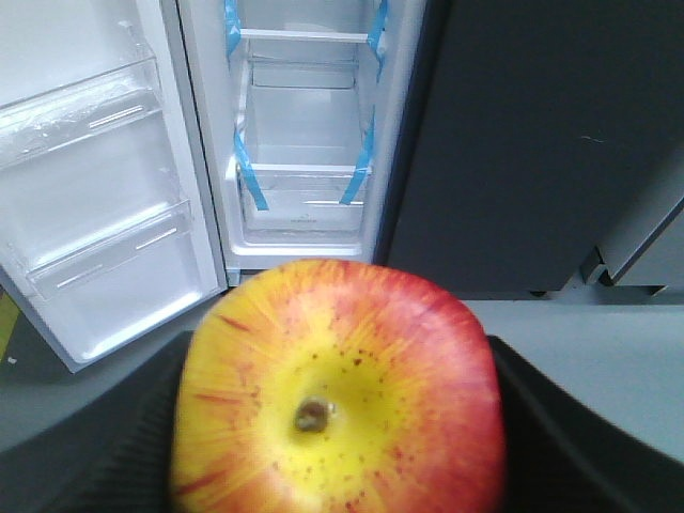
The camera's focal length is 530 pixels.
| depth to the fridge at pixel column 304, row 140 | 1.51 meters |
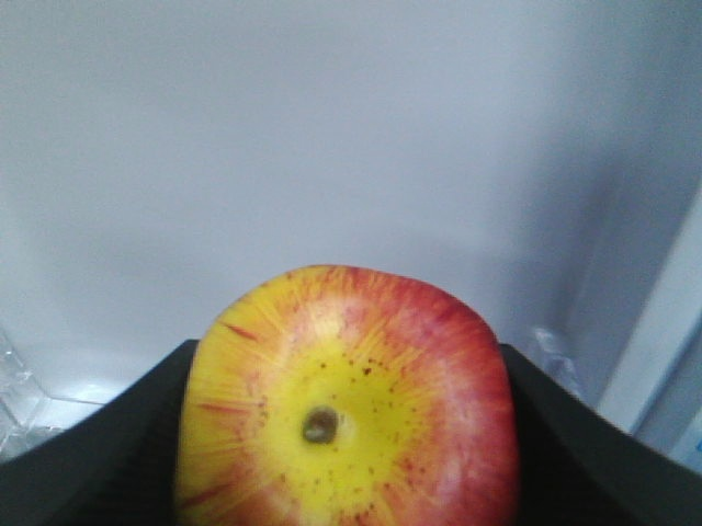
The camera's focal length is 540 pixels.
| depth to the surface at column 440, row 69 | 0.18 meters |
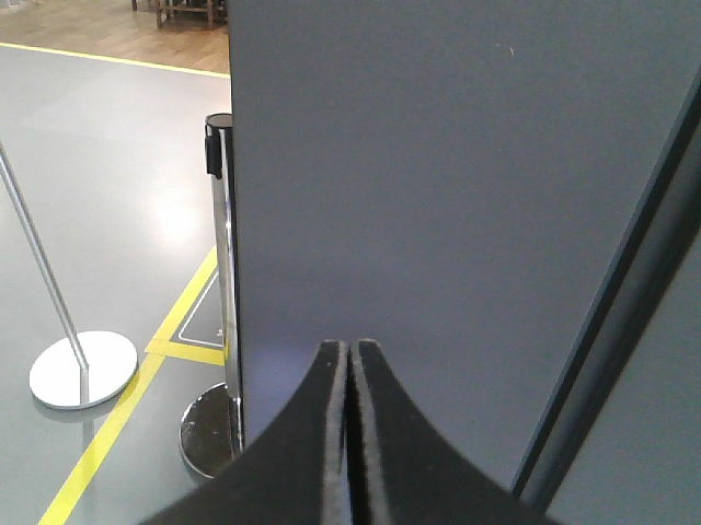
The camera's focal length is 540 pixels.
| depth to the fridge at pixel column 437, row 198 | 0.51 meters |
